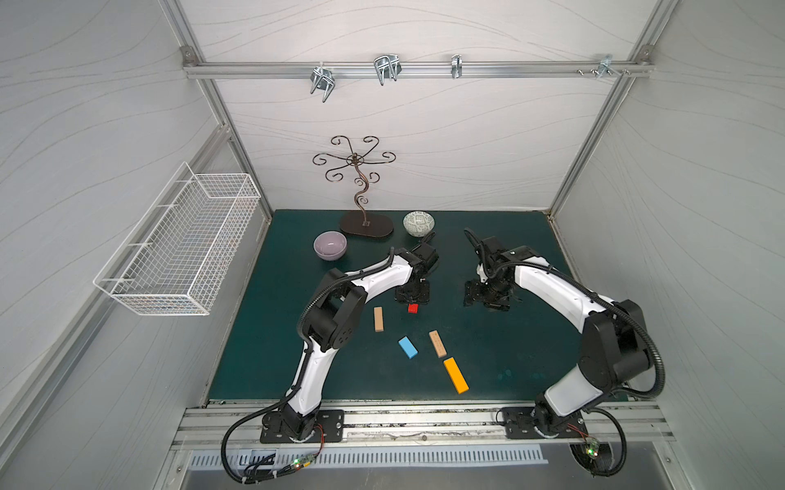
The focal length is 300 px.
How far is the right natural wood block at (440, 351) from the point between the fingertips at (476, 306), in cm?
16.9
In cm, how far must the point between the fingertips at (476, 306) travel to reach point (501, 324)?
11.0
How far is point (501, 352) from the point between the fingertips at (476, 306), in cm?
15.6
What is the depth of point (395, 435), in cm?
74.2
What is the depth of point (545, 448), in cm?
72.3
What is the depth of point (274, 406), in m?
0.63
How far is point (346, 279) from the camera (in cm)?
57.2
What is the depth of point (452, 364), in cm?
84.5
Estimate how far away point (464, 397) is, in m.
0.80
